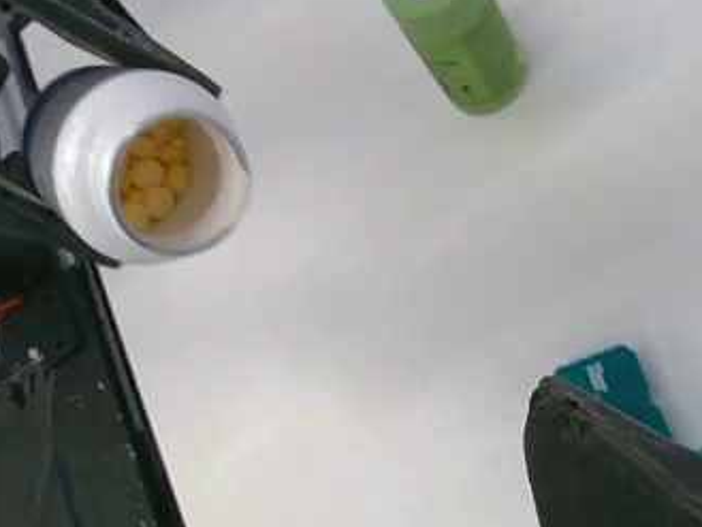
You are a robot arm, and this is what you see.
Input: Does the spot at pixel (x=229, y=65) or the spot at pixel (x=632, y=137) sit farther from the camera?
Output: It's the spot at pixel (x=229, y=65).
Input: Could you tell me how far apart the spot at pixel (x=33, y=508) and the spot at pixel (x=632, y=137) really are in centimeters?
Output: roughly 40.1 cm
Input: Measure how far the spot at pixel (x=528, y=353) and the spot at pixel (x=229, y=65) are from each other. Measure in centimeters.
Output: That's roughly 31.1 cm.
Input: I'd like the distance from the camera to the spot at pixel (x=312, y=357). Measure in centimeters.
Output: The depth is 50.5 cm.
